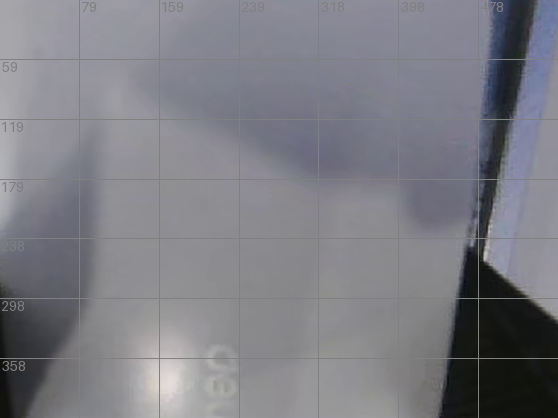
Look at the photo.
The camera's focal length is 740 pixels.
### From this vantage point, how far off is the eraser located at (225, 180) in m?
0.094 meters

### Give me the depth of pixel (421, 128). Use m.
0.093 meters

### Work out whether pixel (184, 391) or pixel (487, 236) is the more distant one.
pixel (487, 236)

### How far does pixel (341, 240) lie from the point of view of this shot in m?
0.098 meters

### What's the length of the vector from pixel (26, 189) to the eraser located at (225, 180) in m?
0.025 meters

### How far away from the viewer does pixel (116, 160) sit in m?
0.092 meters

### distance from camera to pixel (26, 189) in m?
0.094 meters

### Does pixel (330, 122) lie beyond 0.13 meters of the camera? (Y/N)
N

